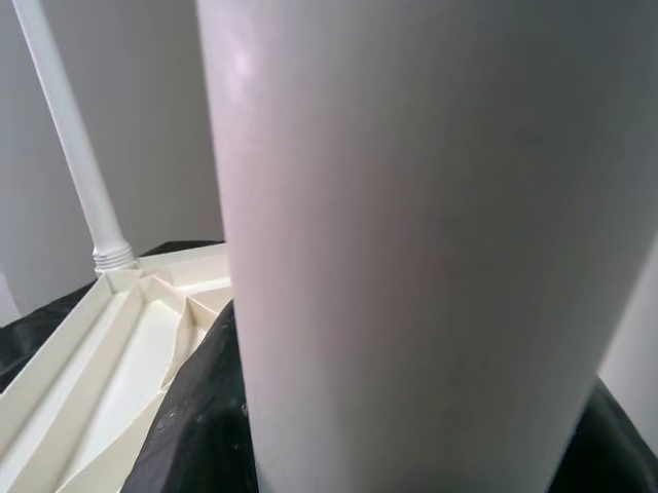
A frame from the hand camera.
The camera is separated from pixel column 337, row 61 by 4.3 cm.
The camera sees pixel column 290, row 26 at a depth of 4.3 cm.
A string stretched from pixel column 337, row 61 to pixel column 346, row 105 would measure 0.4 cm.
The camera is separated from pixel column 405, row 196 by 4.7 cm.
The scene depth at pixel column 320, row 179 is 4.8 cm.
The camera is separated from pixel column 586, row 237 by 5.1 cm.
Pixel column 290, row 26 lies at a distance from pixel column 405, row 196 of about 2.2 cm.
